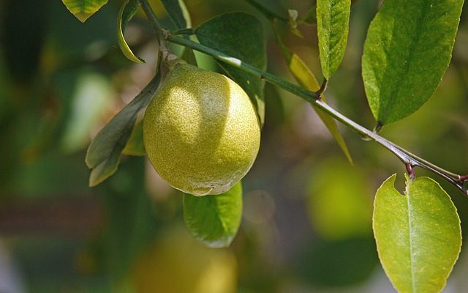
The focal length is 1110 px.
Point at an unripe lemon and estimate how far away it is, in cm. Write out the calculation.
Location: (200, 132)
Opposite edges: (184, 64), (216, 193)
Span in the image = √((216 − 184)² + (193 − 64)²) = 133 px
True span ≈ 6.1 cm
Depth = focal length × true span ÷ span in the image = 1110 × 6.1 ÷ 133 = 50.9 cm
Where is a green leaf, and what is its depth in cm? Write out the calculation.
Location: (310, 86)
Opposite edges: (273, 26), (351, 162)
Span in the image = √((351 − 273)² + (162 − 26)²) = 157 px
True span ≈ 8.2 cm
Depth = focal length × true span ÷ span in the image = 1110 × 8.2 ÷ 157 = 58.0 cm
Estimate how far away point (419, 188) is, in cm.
54.1
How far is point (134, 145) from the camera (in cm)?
61.6
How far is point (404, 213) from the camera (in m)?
0.533
